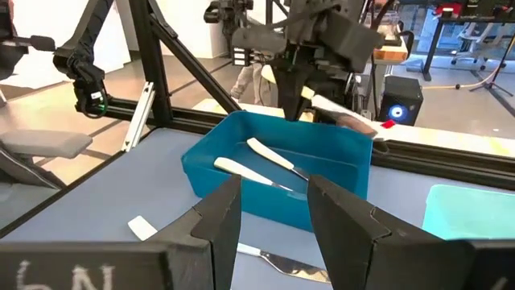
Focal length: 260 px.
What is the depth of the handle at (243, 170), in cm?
45.2
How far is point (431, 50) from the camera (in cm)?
326.6
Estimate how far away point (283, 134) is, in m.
0.49
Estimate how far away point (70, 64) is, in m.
0.58
